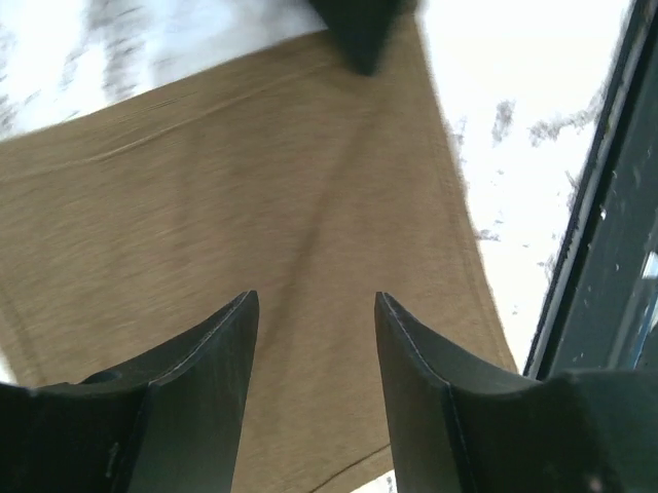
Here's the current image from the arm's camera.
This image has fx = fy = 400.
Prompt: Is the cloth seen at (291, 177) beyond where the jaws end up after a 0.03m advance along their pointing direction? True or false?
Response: true

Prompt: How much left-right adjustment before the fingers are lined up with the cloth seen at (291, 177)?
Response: Looks like 1.4cm left.

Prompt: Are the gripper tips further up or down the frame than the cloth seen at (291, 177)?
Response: The gripper tips are further down in the frame.

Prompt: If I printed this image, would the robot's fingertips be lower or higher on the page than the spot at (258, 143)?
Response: In the image, the robot's fingertips appear lower than the spot at (258, 143).

